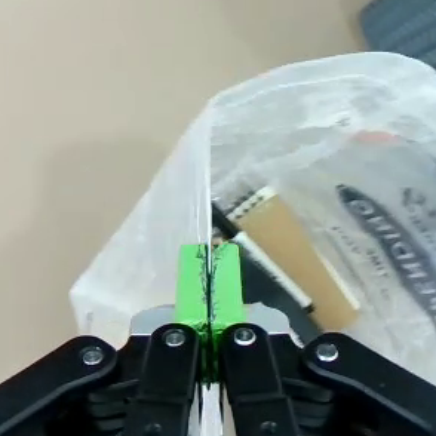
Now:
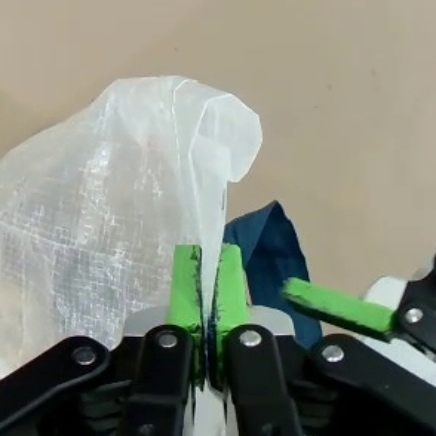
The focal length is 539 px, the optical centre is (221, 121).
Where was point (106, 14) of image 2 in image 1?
[280, 70]
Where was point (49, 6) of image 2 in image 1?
[232, 64]
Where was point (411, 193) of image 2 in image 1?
out of view
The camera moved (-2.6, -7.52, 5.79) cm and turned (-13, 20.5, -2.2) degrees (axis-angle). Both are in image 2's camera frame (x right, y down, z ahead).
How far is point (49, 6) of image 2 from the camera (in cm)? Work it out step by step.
Match in image 1: (232, 64)
Lens distortion: too large to triangulate
Depth ≈ 37.2 cm
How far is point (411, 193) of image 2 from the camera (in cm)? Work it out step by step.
Match in image 1: out of view, so can't triangulate
Depth ≈ 63.7 cm
